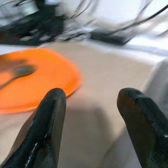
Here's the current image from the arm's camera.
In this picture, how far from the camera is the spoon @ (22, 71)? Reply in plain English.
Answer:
0.288 metres, roughly.
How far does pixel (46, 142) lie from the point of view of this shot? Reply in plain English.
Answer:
0.056 metres from the camera.
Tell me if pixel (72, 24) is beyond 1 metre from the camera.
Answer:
no
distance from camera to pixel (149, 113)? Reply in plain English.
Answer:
Somewhere near 0.066 metres.
